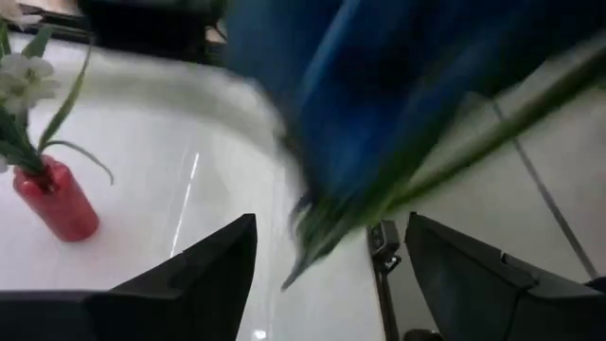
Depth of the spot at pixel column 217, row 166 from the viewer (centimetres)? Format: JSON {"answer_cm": 54.1}
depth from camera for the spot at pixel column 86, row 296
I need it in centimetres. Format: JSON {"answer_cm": 3.4}
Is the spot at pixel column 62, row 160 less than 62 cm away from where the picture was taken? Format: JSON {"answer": true}
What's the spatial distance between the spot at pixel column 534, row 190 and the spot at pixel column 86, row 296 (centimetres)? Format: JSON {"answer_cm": 271.9}
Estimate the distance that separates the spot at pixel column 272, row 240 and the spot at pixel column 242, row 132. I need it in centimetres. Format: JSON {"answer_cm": 23.4}
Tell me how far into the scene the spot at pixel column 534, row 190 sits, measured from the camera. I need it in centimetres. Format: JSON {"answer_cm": 218.0}
